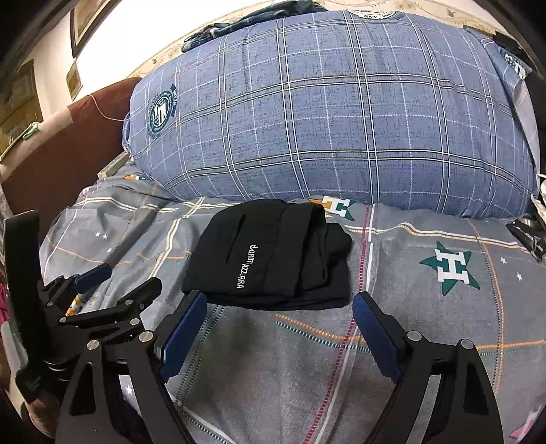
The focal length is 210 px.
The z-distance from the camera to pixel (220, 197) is 53.8cm.
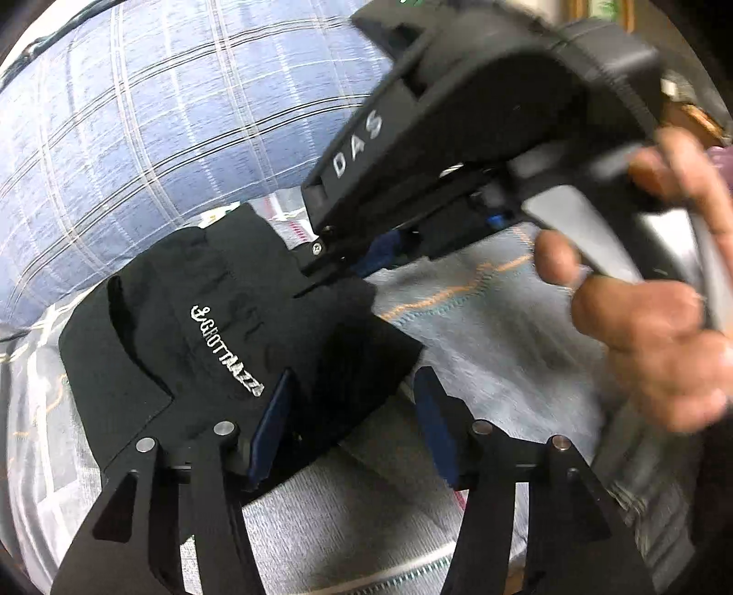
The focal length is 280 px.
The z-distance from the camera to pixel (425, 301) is 21.0cm.
